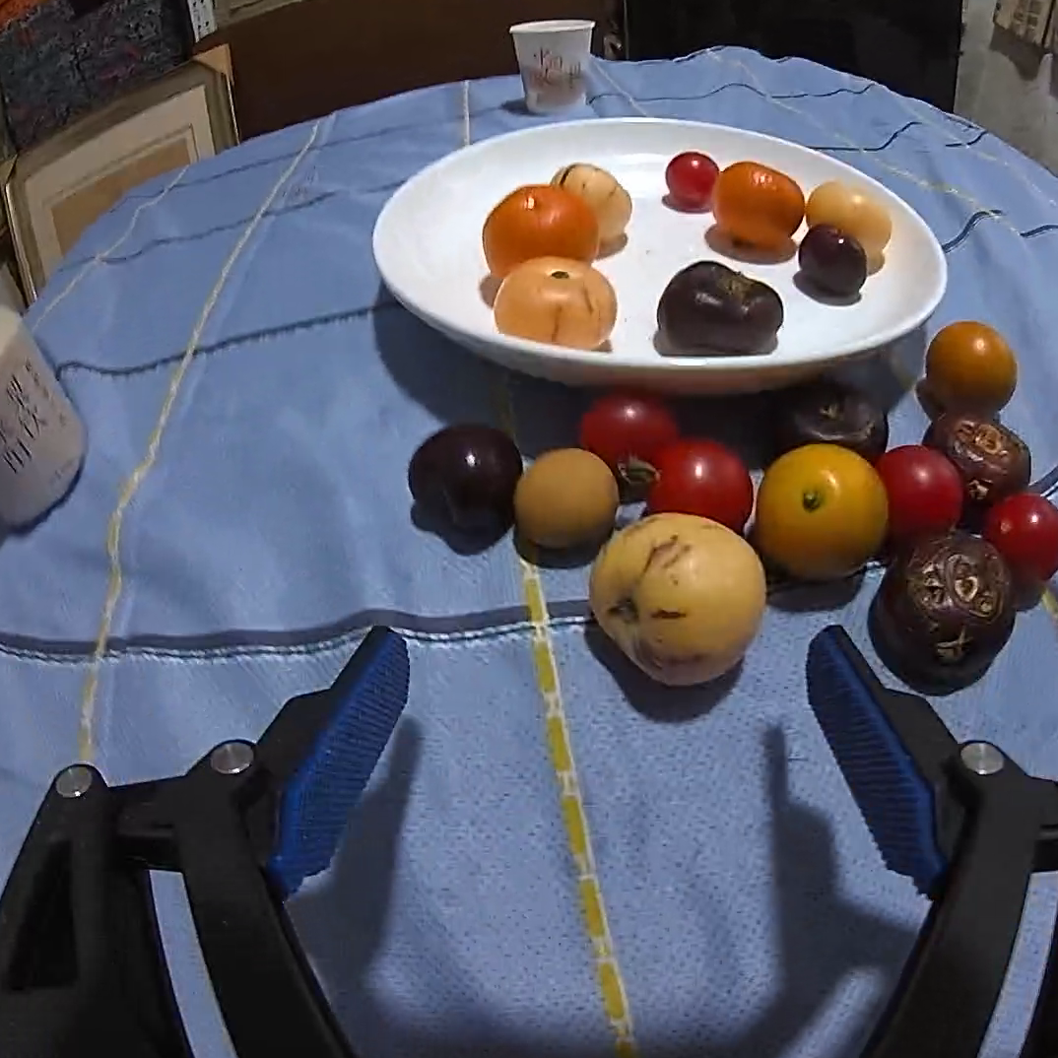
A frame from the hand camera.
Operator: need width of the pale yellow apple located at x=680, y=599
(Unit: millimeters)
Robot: 40 mm
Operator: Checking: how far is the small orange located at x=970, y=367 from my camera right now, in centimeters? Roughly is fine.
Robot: 19 cm
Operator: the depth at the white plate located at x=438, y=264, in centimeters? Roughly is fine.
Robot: 25 cm
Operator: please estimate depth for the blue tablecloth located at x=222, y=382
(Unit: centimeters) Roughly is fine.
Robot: 23 cm
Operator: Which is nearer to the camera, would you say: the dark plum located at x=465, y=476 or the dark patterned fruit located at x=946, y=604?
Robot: The dark patterned fruit
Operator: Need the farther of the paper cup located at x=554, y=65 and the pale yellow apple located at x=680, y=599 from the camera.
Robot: The paper cup
